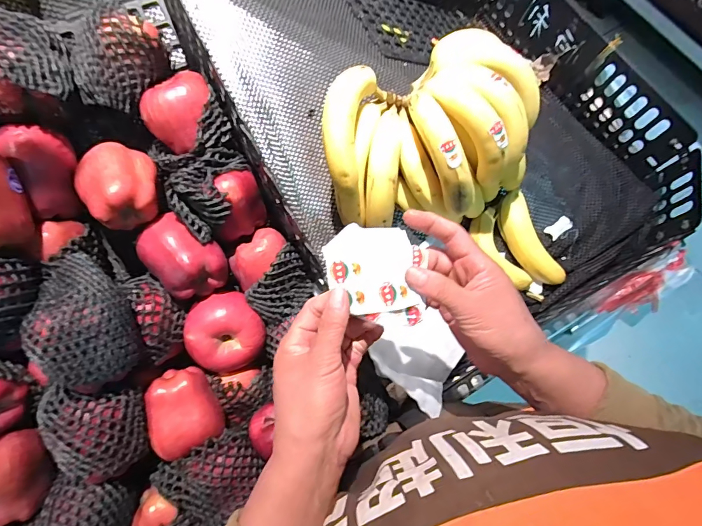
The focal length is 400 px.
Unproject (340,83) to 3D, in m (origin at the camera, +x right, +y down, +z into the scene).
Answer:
(-0.012, -0.208, 0.456)

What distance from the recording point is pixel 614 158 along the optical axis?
801 mm

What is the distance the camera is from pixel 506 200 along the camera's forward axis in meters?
0.623

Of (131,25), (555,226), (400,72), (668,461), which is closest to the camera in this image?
(668,461)

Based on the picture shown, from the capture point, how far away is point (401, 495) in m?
0.218

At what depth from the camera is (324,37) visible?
544 millimetres

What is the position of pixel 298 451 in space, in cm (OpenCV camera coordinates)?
(-3.6, 13.2, 27.9)

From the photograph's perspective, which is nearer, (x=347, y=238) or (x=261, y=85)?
(x=347, y=238)

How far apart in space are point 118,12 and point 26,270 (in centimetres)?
27.4

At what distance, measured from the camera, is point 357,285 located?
325 mm

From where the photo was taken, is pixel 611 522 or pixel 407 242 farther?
pixel 407 242

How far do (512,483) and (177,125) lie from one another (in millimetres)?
429

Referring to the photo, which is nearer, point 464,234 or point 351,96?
point 464,234

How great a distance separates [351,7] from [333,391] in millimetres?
609

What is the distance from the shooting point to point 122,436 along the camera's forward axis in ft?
1.305

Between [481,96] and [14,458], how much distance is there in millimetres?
618

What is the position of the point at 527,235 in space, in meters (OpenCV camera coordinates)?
(0.280, -0.044, 0.626)

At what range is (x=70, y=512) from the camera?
39.4 cm

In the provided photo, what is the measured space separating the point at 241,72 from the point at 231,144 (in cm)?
11.9

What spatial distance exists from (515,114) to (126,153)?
0.446 m

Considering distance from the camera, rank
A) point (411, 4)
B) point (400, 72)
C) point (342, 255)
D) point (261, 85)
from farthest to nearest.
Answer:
point (411, 4)
point (400, 72)
point (261, 85)
point (342, 255)

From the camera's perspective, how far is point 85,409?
15.29 inches

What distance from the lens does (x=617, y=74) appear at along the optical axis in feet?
2.455
